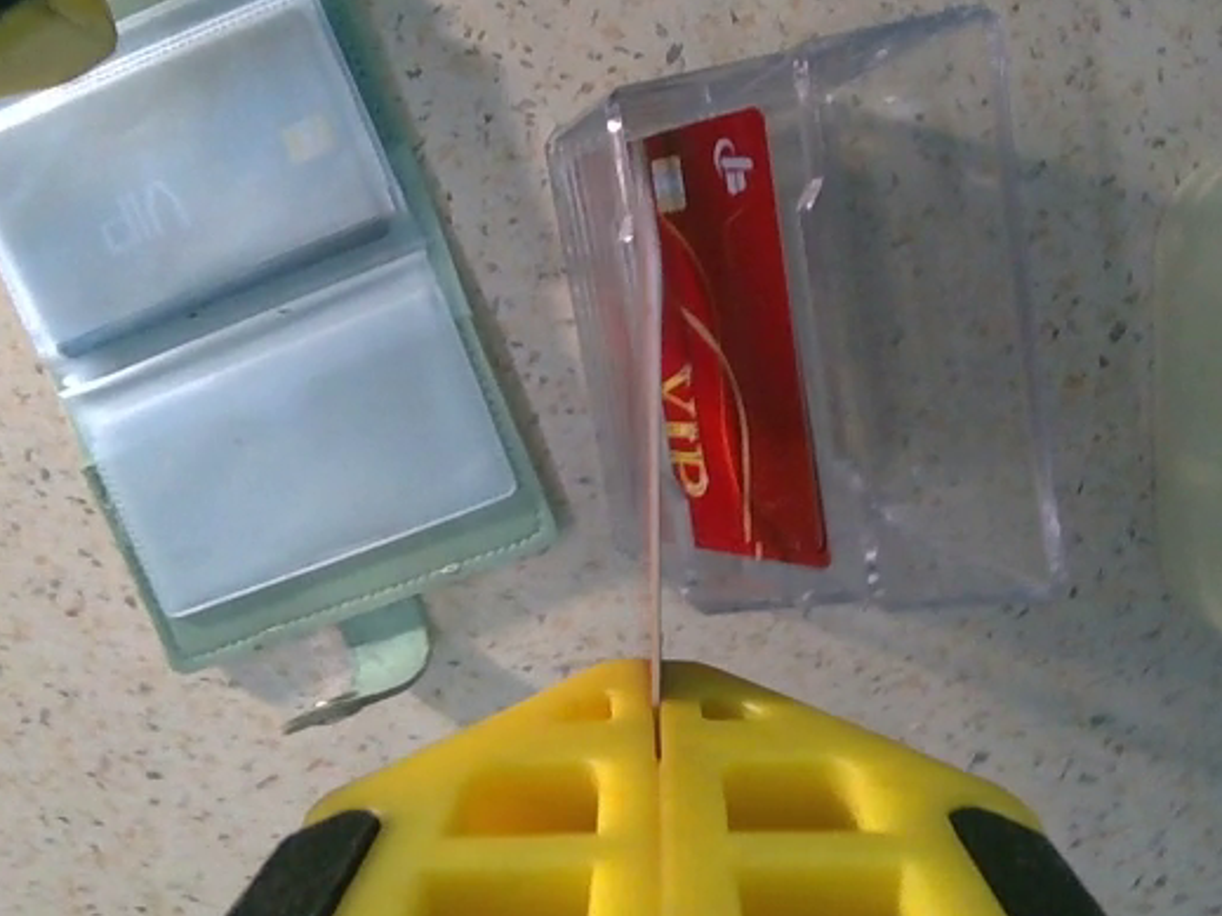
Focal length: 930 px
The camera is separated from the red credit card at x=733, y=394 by 18.4 centimetres.
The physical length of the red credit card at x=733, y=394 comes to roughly 8.7 centimetres.
